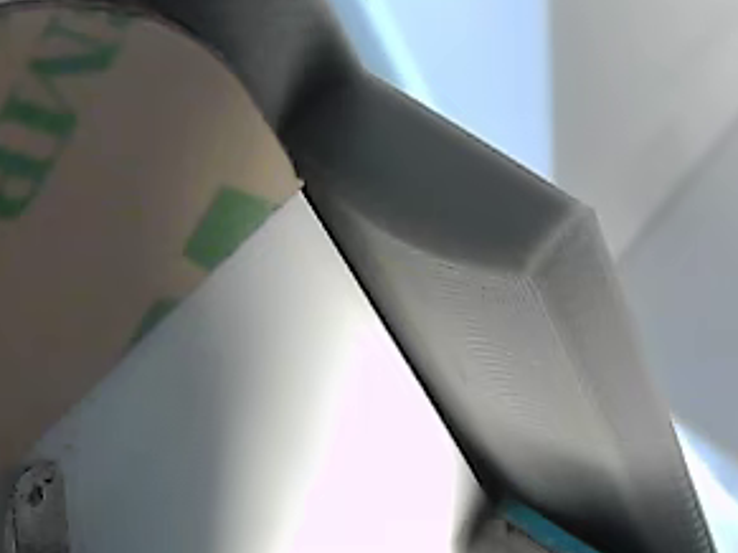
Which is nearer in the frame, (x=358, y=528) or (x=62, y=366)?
(x=62, y=366)

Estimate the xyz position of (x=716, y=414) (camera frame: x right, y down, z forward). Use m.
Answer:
(0.066, 0.026, 0.325)

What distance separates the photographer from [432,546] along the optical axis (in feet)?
0.49

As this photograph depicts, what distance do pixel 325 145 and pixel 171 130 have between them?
0.02 meters

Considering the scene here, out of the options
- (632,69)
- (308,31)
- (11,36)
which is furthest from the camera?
(632,69)

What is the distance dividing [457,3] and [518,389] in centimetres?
15.8

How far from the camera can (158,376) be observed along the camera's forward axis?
0.375ft

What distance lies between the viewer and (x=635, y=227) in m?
0.34

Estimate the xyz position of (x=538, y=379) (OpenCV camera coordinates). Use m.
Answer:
(0.012, 0.007, 0.123)

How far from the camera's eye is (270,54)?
4.51 inches

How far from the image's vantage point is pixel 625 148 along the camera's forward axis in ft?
1.07

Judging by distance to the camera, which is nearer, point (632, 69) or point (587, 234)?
point (587, 234)

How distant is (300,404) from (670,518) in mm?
34

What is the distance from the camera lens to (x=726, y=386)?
0.33 m

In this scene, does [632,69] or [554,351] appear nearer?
[554,351]

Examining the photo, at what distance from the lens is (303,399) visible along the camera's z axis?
126mm

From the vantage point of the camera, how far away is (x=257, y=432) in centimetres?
12.4

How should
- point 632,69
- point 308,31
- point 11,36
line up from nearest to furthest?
1. point 11,36
2. point 308,31
3. point 632,69

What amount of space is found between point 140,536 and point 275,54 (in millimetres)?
35

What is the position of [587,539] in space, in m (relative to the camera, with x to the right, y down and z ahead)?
(0.018, 0.022, 0.146)

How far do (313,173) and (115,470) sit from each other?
0.078ft

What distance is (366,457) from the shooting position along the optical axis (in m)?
0.14

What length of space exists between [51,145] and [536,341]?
37 millimetres
